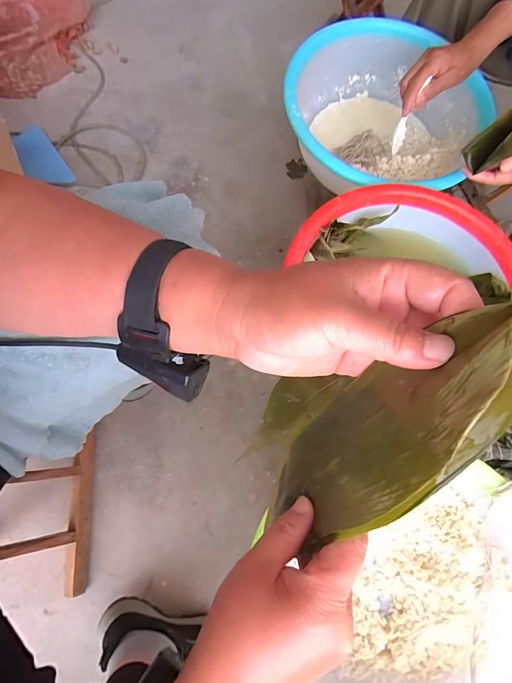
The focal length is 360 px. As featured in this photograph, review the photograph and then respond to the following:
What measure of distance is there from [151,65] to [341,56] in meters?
0.79

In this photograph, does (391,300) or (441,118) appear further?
(441,118)

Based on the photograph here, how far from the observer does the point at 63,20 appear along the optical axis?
3.848ft

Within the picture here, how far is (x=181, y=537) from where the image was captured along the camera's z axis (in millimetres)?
717

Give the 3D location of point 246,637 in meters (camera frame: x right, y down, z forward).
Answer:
(-0.005, 0.165, 0.201)

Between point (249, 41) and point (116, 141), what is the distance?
546 mm

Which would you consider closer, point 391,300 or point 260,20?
point 391,300

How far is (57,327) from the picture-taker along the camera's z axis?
0.26 meters

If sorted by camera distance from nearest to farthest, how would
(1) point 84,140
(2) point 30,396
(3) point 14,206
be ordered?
1. (3) point 14,206
2. (2) point 30,396
3. (1) point 84,140

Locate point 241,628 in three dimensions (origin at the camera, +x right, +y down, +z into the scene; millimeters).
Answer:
(-8, 163, 205)

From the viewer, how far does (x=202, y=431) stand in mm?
786

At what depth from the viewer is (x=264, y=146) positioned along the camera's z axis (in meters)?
1.01

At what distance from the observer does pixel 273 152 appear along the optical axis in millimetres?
1008

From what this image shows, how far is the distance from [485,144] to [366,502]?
0.52 meters

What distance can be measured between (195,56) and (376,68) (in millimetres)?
718

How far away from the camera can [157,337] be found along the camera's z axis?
23.8 cm

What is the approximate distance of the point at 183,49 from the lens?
114.3 centimetres

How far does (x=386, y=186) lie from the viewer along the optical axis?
555 millimetres

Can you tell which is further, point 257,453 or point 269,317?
point 257,453

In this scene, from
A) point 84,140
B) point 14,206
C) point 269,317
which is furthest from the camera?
point 84,140

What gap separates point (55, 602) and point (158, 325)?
0.73 metres

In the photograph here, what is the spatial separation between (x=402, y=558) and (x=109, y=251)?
1.720ft

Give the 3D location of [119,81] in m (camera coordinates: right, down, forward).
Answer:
(-0.463, -0.879, 1.223)
